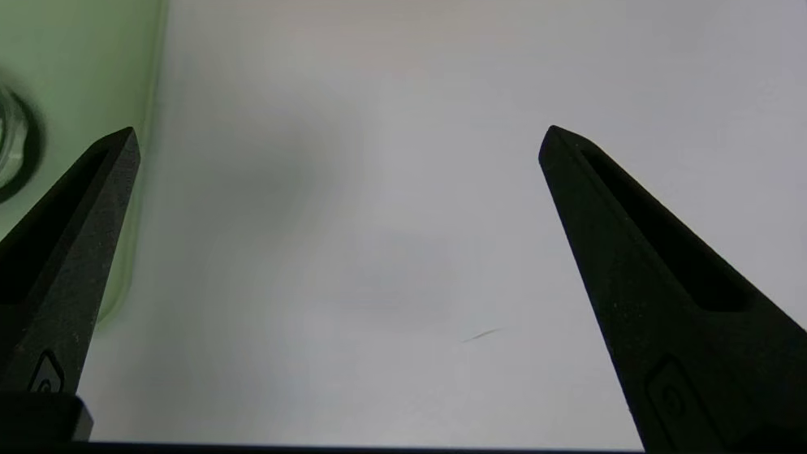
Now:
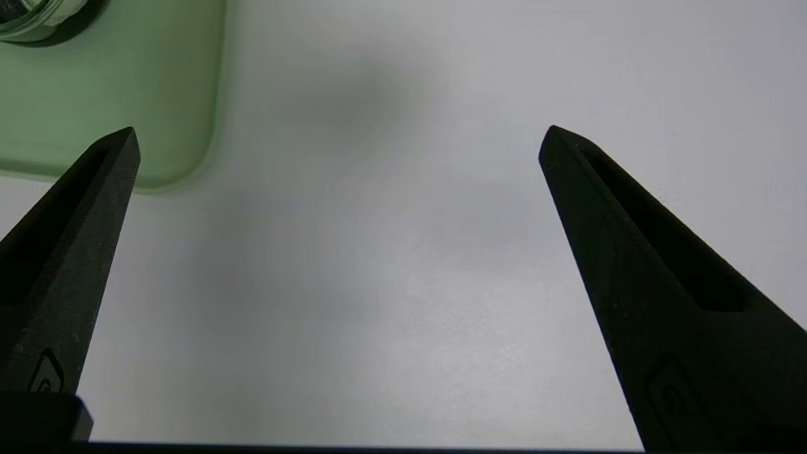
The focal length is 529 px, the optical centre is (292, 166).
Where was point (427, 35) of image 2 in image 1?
[304, 193]
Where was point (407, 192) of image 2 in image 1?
[294, 327]
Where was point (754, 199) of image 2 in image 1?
[568, 317]
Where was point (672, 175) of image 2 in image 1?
[505, 301]
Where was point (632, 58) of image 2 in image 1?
[464, 208]
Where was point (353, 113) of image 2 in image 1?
[247, 259]
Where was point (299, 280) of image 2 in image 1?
[202, 413]
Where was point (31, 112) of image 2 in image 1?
out of view
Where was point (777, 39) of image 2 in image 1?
hidden
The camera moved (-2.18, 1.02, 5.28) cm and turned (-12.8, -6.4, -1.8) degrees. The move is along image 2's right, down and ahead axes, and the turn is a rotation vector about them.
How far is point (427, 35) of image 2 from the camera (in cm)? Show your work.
Match in image 1: (304, 193)
Lens distortion: small
Corrected for the turn = (304, 193) rotated by (12.8, 6.4, 1.8) degrees = (365, 75)
Parallax in x = 365 − 427 = -62 px
Pixels from centre = 365 − 292 = 73 px
Depth = (focal length × move right − pixels from centre × move ahead) ÷ parallax = (529 × (-2.18) − 73 × 5.28) ÷ (-62) = (-1153.22 − 385.44) ÷ (-62) = -1538.66 ÷ (-62) = 24.8 cm
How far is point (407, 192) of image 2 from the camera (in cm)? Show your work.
Match in image 1: (294, 327)
Lens distortion: small
Corrected for the turn = (294, 327) rotated by (12.8, 6.4, 1.8) degrees = (349, 206)
Parallax in x = 349 − 407 = -58 px
Pixels from centre = 349 − 292 = 57 px
Depth = (focal length × move right − pixels from centre × move ahead) ÷ parallax = (529 × (-2.18) − 57 × 5.28) ÷ (-58) = (-1153.22 − 300.96) ÷ (-58) = -1454.18 ÷ (-58) = 25.1 cm
